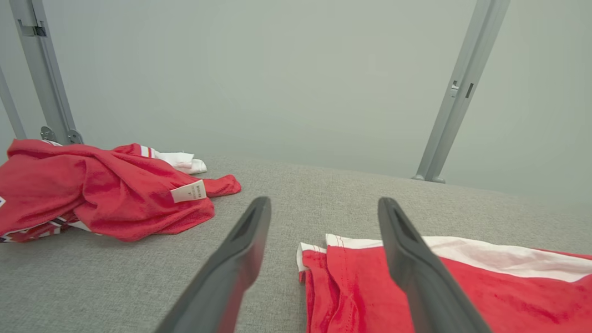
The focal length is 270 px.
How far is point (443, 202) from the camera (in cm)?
39.0
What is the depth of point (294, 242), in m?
0.275
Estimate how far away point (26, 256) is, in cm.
22.9
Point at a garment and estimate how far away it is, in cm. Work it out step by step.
Location: (82, 186)
Opposite edges: (90, 145), (92, 231)
Size in pixels = √((92 − 90)² + (231 − 145)²) = 86 px
Real size ≈ 7.5 cm
Distance = focal length × real size / size in pixels = 270 × 7.5 / 86 = 23.5 cm
